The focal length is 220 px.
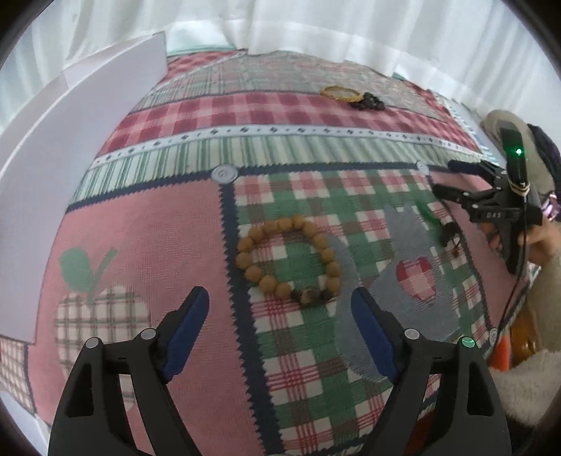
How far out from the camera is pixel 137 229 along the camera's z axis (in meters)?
0.15

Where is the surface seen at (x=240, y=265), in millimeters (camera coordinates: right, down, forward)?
(-25, 22, 141)

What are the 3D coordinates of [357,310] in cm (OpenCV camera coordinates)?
(4.0, 3.9, 9.8)

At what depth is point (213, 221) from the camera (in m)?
0.16

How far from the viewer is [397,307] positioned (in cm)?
14.0

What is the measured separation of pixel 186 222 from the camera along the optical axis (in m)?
0.16

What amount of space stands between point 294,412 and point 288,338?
0.05 meters

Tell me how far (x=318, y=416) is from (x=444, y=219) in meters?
0.23

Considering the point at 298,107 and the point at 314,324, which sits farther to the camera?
the point at 298,107

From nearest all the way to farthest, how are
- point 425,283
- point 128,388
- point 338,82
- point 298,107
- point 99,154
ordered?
point 128,388
point 425,283
point 99,154
point 298,107
point 338,82

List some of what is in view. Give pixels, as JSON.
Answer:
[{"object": "white cardboard panel", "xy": [70, 140]}, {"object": "dark cord", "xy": [448, 234]}, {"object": "tan wooden bead bracelet", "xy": [288, 261]}]

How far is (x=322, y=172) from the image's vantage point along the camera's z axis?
7.80 inches

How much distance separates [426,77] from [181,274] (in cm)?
75.1

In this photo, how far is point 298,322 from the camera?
130 mm

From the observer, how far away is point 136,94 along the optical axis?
227 millimetres

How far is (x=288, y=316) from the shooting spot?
0.13 meters

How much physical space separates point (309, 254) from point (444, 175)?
0.810 ft
